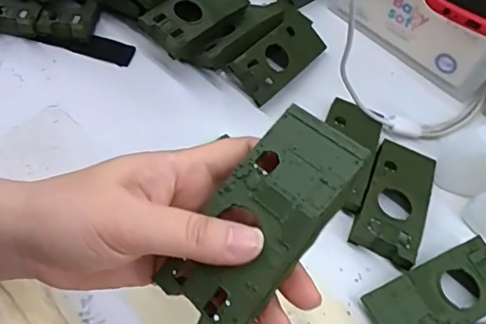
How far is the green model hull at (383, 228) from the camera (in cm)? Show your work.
Opposite edges: (416, 152), (380, 255)
True size: about 8.4 cm
Apparent size = sqrt((416 - 380)^2 + (255 - 152)^2) = 109 px
Focal length: about 490 px
Distance = focal length * true size / apparent size = 490 * 8.4 / 109 = 37.8 cm
